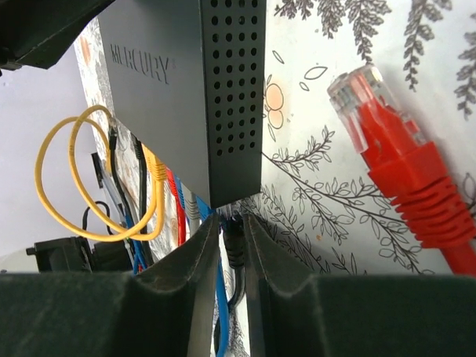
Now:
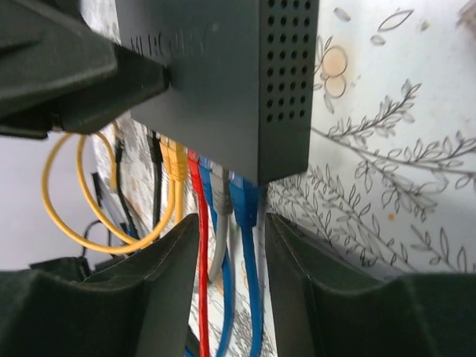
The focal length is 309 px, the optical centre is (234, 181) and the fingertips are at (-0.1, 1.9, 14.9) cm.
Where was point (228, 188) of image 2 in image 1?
[195, 199]
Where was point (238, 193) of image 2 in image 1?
[203, 205]
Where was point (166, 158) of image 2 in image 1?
[147, 158]
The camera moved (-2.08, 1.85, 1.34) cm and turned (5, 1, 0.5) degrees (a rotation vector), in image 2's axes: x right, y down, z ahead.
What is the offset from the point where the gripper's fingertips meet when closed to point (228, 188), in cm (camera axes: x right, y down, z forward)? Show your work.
In image 1: (195, 199)
Lens distortion: small
Without the rotation = (195, 199) rotated by (-5, -1, -0.5) degrees = (189, 227)
Disparity in x = 189 - 228 = -39 px
Pixels from centre = 189 - 234 = -45 px
Depth = (focal length * move right - pixels from centre * move ahead) / disparity = (309 * (-2.08) - (-45) * 1.34) / (-39) = (-642.72 - (-60.3)) / (-39) = -582.42 / (-39) = 14.9 cm
Right of the camera = (x - centre x) * depth / focal length = (228 - 234) * 14.9 / 309 = -0.3 cm
Down from the camera = (y - centre y) * depth / focal length = (188 - 181) * 14.9 / 309 = 0.3 cm
Offset = (right, down, depth) - fingertips = (-0.3, 0.3, 14.9) - (-0.1, 1.9, 14.9) = (-0.2, -1.6, 0.0) cm
Between the fingers? maybe
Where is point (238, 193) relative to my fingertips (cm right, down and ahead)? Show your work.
In image 1: (203, 205)
Lens distortion: small
Without the rotation = (203, 205) rotated by (-5, -1, -0.5) degrees = (198, 233)
Disparity in x = 198 - 238 = -40 px
Pixels from centre = 198 - 234 = -36 px
Depth = (focal length * move right - pixels from centre * move ahead) / disparity = (309 * (-2.08) - (-36) * 1.34) / (-40) = (-642.72 - (-48.24)) / (-40) = -594.48 / (-40) = 14.9 cm
Right of the camera = (x - centre x) * depth / focal length = (238 - 234) * 14.9 / 309 = 0.2 cm
Down from the camera = (y - centre y) * depth / focal length = (193 - 181) * 14.9 / 309 = 0.6 cm
Offset = (right, down, depth) - fingertips = (0.2, 0.6, 14.9) - (-0.1, 1.9, 14.9) = (0.3, -1.3, 0.0) cm
Between the fingers? maybe
